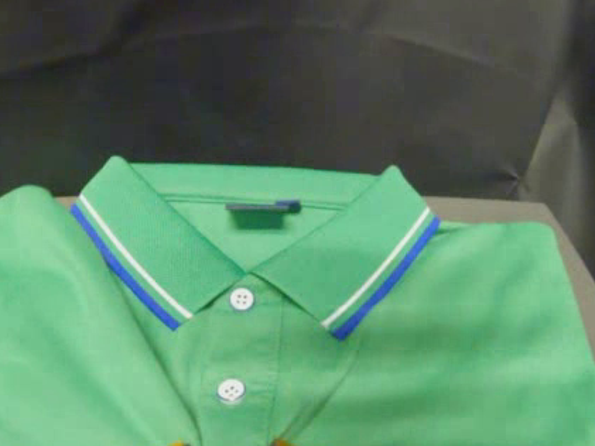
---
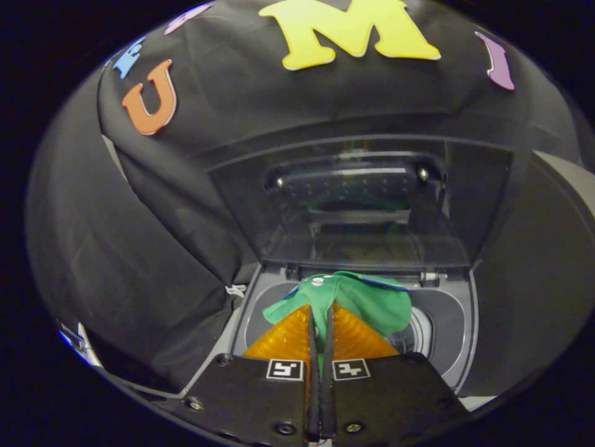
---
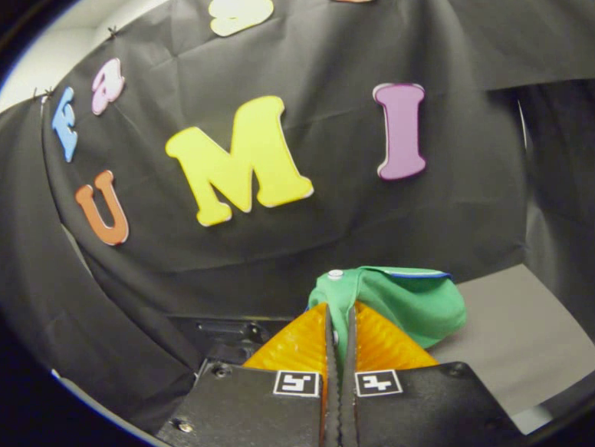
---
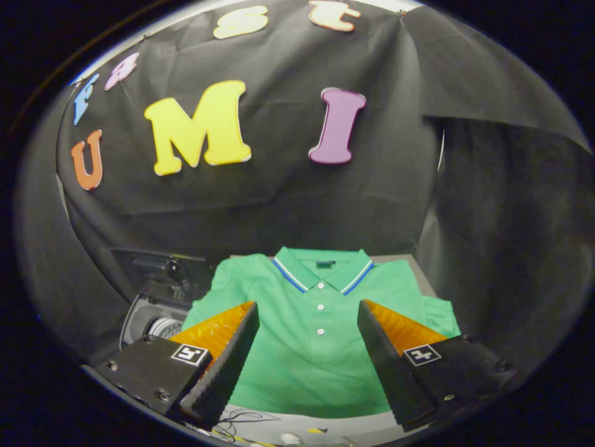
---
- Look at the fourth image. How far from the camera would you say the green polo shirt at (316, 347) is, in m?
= 0.182
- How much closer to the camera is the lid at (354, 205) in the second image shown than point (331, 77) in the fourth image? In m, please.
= 0.225
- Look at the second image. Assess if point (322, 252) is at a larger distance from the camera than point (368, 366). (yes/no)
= yes
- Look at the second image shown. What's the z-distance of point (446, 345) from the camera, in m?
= 0.185
